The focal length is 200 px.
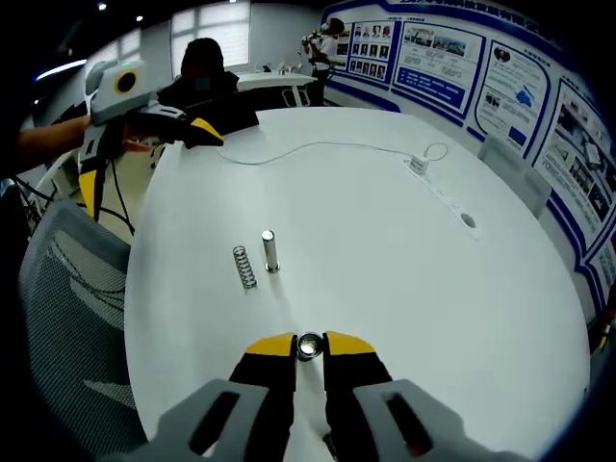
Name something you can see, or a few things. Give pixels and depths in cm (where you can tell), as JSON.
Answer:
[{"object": "loose spring", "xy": [243, 267], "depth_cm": 21.4}, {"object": "grey mesh chair", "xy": [67, 319]}]

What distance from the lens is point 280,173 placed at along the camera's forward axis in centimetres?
35.2

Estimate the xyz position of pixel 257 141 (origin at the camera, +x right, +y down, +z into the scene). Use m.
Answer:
(-0.131, -0.233, 0.439)

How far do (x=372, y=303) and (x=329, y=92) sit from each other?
447.2cm

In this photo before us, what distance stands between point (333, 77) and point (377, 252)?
166.94 inches

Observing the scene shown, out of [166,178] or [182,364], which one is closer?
[182,364]

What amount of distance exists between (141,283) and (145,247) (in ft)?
0.202

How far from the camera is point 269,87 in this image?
171.6cm

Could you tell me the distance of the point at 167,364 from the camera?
13.9 cm

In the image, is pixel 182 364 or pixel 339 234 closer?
pixel 182 364

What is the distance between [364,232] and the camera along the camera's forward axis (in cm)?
27.6

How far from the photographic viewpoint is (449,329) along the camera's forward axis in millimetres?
187

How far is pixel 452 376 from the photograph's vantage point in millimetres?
148

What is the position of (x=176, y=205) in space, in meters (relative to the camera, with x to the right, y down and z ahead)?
(-0.227, -0.056, 0.285)

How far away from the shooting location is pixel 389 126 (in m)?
0.623

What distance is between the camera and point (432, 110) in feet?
5.415

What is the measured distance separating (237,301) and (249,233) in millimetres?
96

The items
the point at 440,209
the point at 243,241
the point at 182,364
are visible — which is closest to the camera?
the point at 182,364
